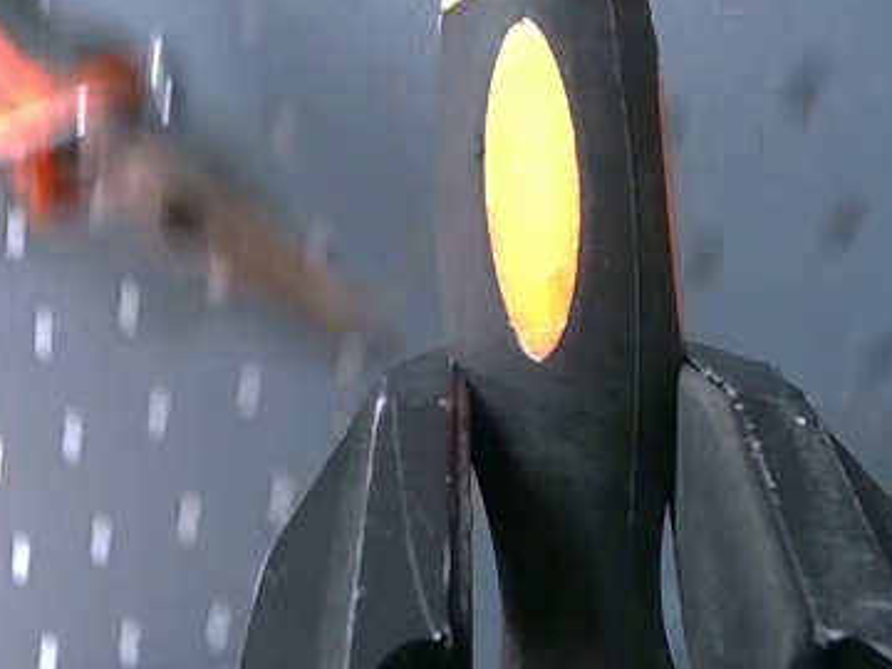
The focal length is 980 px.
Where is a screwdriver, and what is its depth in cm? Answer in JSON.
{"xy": [548, 320], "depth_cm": 9.0}
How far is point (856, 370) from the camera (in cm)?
18.3
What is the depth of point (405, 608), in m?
0.064
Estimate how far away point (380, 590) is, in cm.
6.6
